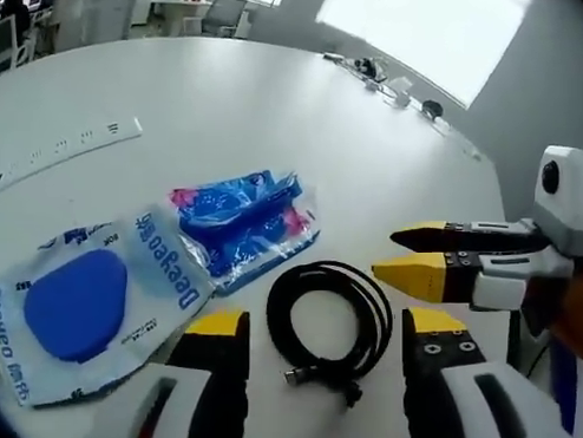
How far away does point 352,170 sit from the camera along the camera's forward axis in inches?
15.13

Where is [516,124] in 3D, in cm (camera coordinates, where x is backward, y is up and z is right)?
(-119.0, 69.6, 166.8)

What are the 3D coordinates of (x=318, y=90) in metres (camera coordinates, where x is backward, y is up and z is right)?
(-0.627, 0.358, 0.066)

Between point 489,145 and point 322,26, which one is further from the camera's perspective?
point 322,26

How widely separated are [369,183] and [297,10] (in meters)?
2.77

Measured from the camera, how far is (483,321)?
250mm

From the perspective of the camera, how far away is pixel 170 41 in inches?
22.83

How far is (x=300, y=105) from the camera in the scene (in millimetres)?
497

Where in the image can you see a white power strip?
(59, 152)

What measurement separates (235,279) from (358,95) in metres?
0.79

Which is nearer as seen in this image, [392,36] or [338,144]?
[338,144]

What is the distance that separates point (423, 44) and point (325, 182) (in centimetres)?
204.9

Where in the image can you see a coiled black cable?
(332, 322)

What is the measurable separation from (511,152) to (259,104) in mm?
1963

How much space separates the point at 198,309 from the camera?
0.479ft

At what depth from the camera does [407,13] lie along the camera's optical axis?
139.9cm

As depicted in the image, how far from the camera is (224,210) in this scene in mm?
220

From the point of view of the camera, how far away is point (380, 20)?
158.9cm

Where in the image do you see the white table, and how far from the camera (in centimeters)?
(295, 124), 42.7 centimeters

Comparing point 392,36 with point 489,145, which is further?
point 392,36
